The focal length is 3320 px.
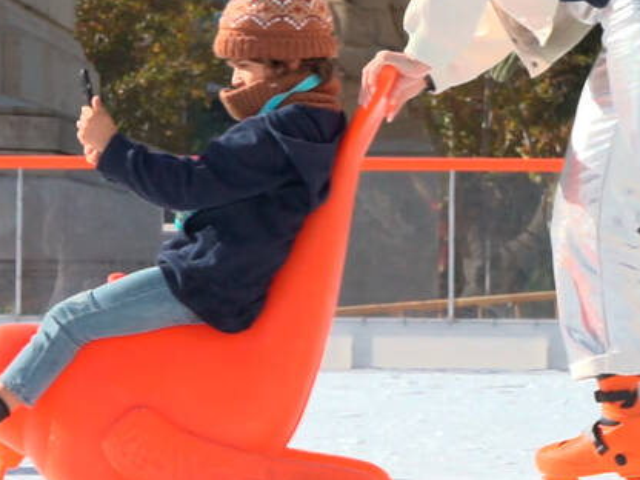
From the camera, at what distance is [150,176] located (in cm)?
626

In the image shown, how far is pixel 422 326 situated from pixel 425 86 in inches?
363

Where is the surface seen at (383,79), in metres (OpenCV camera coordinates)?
(0.13, -0.32, 6.57)

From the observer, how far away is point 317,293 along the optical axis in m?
6.49

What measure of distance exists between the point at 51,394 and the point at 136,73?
174ft

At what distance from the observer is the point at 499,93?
4358cm

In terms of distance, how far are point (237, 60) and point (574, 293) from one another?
928 millimetres

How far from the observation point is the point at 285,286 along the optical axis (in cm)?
647

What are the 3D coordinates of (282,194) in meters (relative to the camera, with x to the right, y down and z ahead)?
(-0.07, -0.09, 6.39)

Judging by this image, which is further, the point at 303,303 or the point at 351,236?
the point at 351,236

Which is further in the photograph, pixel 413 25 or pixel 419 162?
pixel 419 162

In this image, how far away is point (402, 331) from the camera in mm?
16085

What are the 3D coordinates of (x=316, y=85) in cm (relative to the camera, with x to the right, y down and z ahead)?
(-1, -30, 655)

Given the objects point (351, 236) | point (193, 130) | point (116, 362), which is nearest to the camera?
point (116, 362)

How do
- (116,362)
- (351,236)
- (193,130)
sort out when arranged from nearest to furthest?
(116,362), (351,236), (193,130)

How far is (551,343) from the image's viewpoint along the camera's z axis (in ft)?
52.1

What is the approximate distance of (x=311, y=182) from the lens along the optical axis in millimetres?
6352

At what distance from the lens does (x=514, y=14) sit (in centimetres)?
697

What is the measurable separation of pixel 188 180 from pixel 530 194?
9995 millimetres

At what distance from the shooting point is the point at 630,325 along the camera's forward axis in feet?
22.5

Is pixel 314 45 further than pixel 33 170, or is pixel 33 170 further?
pixel 33 170

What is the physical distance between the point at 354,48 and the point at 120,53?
30.7 metres

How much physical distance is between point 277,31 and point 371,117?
25 centimetres
